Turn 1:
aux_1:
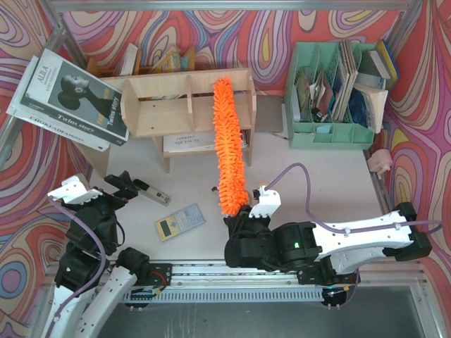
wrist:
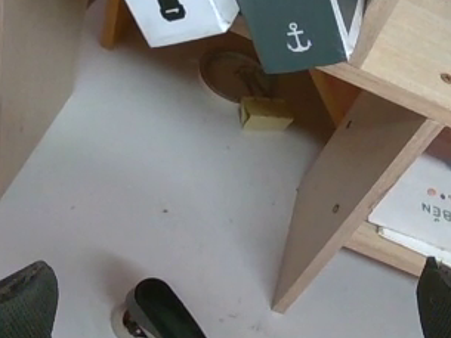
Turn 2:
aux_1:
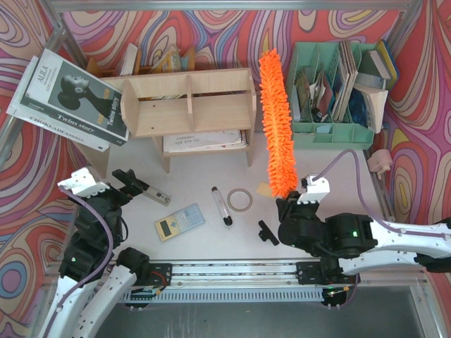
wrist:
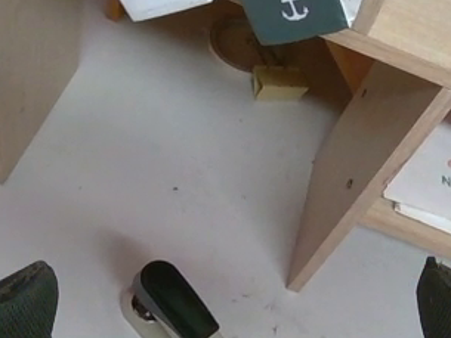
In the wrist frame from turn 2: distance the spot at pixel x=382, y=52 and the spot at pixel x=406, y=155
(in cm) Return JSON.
{"estimate_cm": 7.8}

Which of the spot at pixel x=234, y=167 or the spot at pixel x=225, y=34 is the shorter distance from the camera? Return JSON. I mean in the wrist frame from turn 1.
{"estimate": "spot at pixel x=234, y=167"}

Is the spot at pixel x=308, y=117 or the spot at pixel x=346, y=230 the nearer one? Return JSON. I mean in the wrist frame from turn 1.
{"estimate": "spot at pixel x=346, y=230"}

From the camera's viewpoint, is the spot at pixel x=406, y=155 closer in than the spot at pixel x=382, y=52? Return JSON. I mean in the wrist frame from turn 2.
{"estimate": false}

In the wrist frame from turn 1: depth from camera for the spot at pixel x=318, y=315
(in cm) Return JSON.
{"estimate_cm": 49.8}

